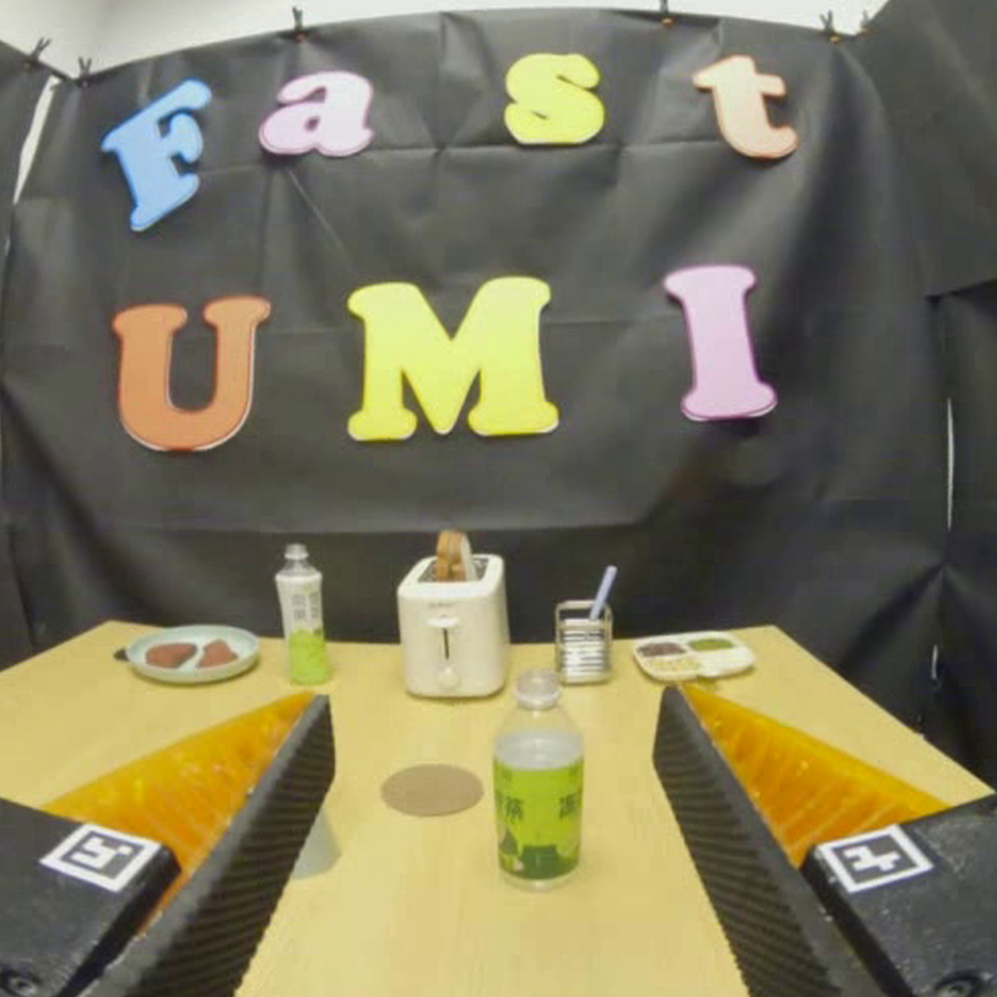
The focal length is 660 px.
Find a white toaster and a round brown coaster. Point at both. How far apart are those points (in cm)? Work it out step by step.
White toaster: pixel (453, 626), depth ≈ 72.9 cm
Round brown coaster: pixel (431, 790), depth ≈ 50.3 cm
Gap in the image plane ≈ 11.2 cm
Depth gap = 72.9 - 50.3 = 22.6 cm
Straight-line distance = √(gap in the image plane² + depth gap²) = √(11.2² + 22.6²) = 25.2 cm
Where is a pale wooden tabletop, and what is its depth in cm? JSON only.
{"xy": [1, 734], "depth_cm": 47.0}
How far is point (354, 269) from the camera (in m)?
1.086
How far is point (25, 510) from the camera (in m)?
1.033
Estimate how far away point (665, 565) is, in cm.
102.0
